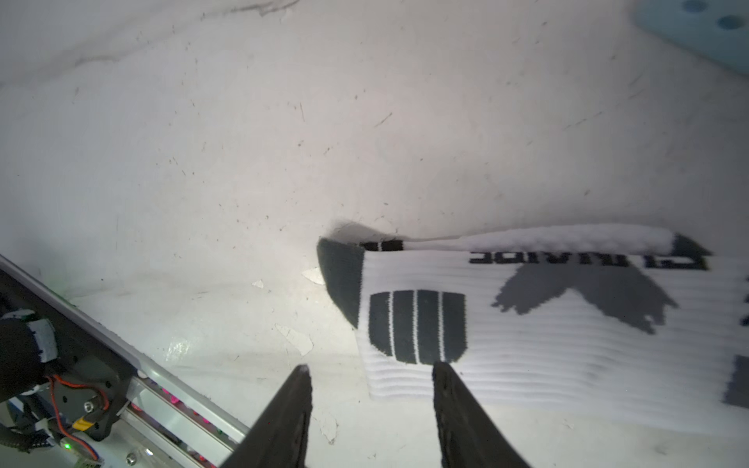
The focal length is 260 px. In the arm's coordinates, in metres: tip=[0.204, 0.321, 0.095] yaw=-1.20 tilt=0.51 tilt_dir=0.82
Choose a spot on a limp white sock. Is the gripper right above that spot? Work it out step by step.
Limp white sock: at (612, 334)
Going straight down, the gripper lands at: (395, 320)
Gap right in the image ≈ 0.104 m
Gap up in the image ≈ 0.003 m
Image right, in the arm's axes = (cos(yaw), sin(yaw)) = (cos(-1.20), sin(-1.20)) = (0.362, -0.932)
Image up, in the arm's axes = (-sin(yaw), cos(yaw)) = (0.932, 0.362)
Move = gap right · image right + gap up · image up = 0.104 · (0.362, -0.932) + 0.003 · (0.932, 0.362) = (0.040, -0.096) m
Target = tip + move = (0.204, 0.321) + (0.040, -0.096) = (0.244, 0.225) m
Length of the move = √(0.040² + (-0.096)²) = 0.104 m
Lined up (within 0.02 m)? 0.104 ≥ 0.02, so no
